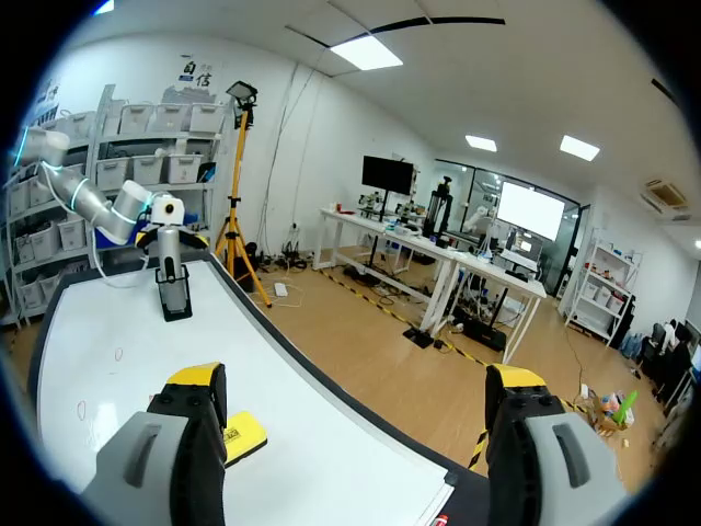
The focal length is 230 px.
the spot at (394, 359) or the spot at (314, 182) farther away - The spot at (314, 182)
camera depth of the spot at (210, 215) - 1.8 m
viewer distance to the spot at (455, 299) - 2.2 m
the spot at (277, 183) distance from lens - 2.6 m
